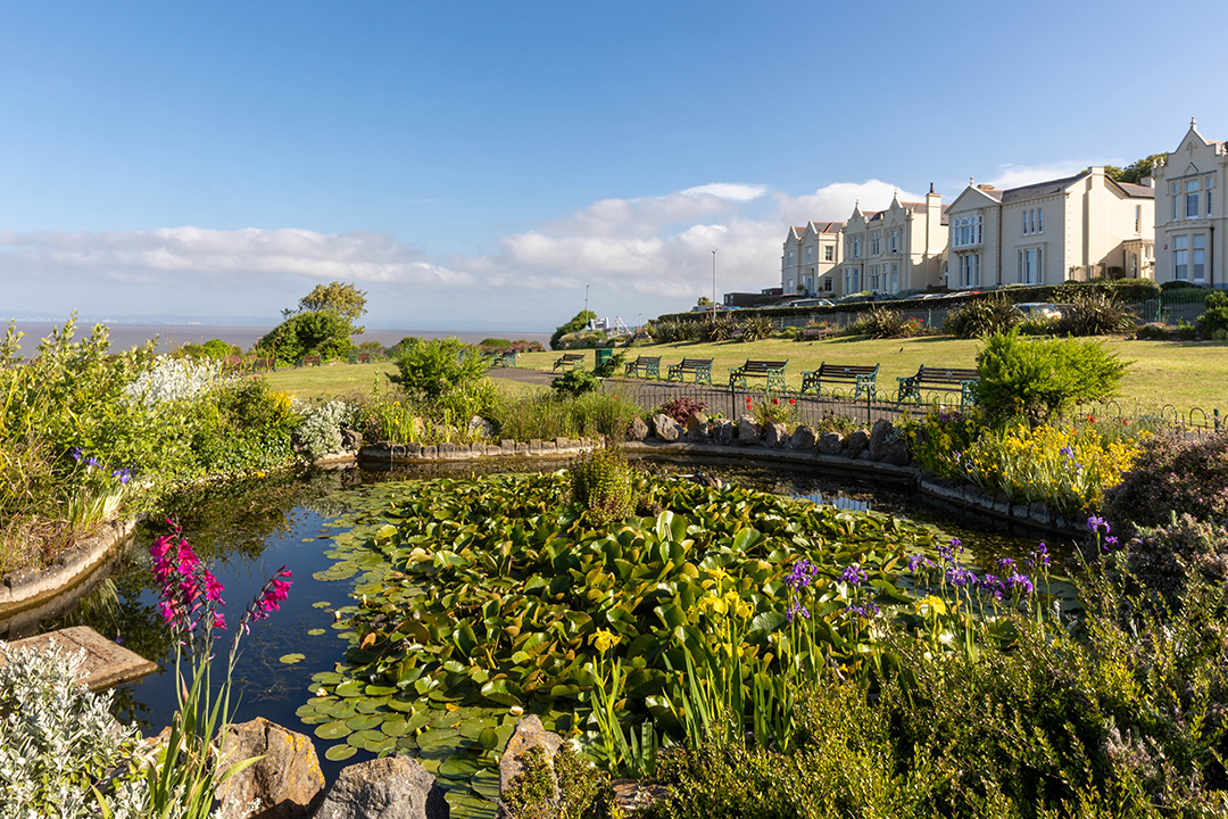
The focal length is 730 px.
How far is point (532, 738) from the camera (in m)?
2.908
